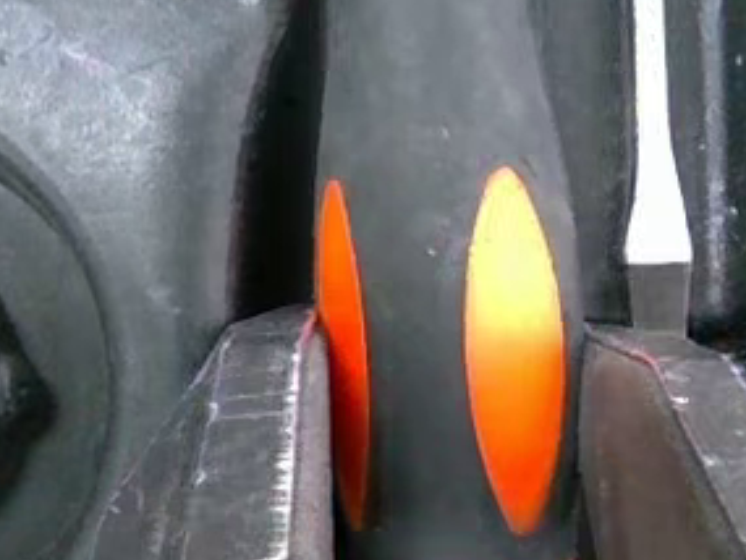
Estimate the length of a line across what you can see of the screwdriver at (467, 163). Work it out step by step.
Physical size ≈ 2.3 cm
Edge pixels: (316, 172), (562, 158)
Size in the image = √((562 − 316)² + (172 − 158)²) = 246 px
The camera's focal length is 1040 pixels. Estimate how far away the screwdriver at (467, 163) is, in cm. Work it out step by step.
Distance from the camera = focal length × physical size ÷ size in the image = 1040 × 2.3 ÷ 246 = 9.7 cm
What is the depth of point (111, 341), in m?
0.10
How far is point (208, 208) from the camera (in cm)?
9.9
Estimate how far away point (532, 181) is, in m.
0.09
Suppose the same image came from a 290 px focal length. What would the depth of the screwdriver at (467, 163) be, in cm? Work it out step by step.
Distance from the camera = focal length × physical size ÷ size in the image = 290 × 2.3 ÷ 246 = 2.7 cm
